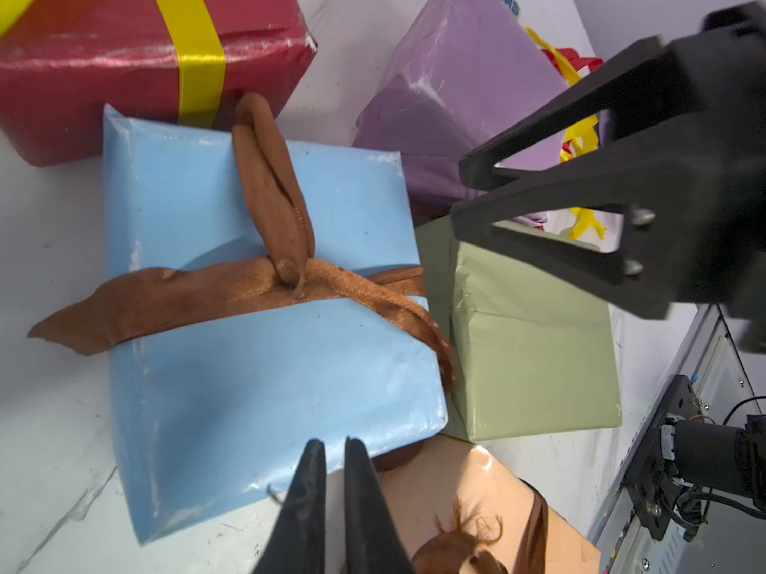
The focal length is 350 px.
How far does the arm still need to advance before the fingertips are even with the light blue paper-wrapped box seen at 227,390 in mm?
Around 27 millimetres forward.
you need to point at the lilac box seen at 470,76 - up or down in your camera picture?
The answer is up.
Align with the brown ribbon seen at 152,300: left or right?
Going by the photo, left.
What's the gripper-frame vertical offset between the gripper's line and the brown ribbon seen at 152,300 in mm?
Nudge it 27 millimetres up.
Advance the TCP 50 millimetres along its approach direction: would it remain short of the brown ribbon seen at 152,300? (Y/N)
N.
